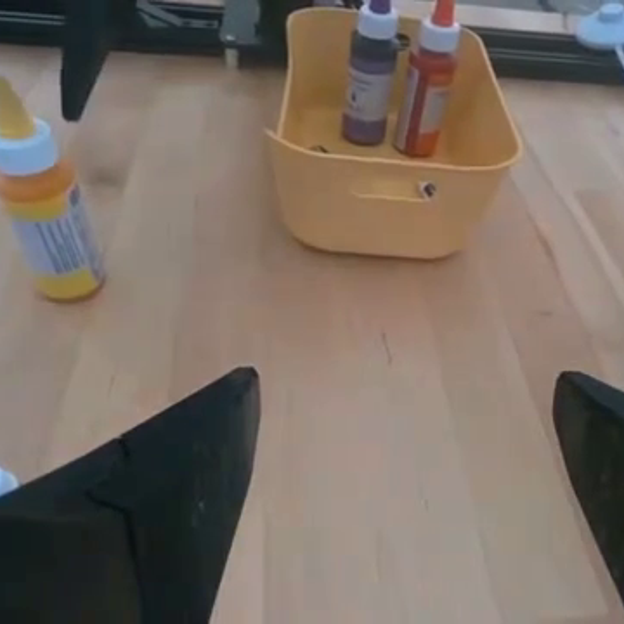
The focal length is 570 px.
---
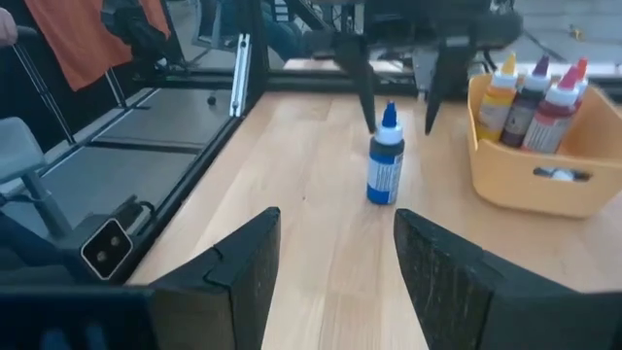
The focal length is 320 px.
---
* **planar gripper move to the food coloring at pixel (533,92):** 0.25 m right, 0.02 m up
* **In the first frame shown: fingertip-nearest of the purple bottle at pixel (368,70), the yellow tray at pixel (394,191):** The yellow tray
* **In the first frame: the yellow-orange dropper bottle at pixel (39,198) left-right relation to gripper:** Left
